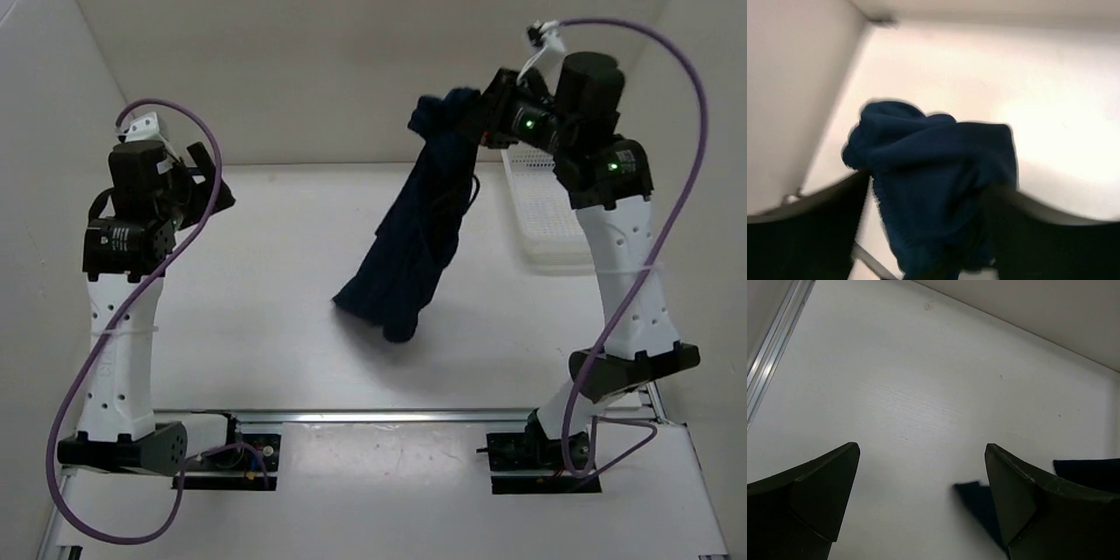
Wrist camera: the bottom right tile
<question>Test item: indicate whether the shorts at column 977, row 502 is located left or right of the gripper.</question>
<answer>right</answer>
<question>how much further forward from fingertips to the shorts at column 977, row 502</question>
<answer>roughly 10.7 cm</answer>
